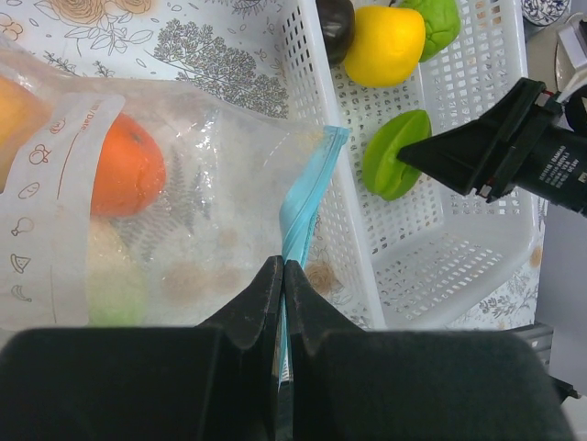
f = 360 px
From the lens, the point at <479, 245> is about 43.3 cm away.
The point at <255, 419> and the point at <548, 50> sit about 63.0 cm from each other.
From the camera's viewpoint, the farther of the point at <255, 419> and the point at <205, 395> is the point at <255, 419>.
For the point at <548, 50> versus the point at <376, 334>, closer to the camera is the point at <376, 334>.
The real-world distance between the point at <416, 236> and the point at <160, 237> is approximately 31.4 cm.
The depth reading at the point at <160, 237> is 30.7 cm.
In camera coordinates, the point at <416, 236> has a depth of 46.0 cm.
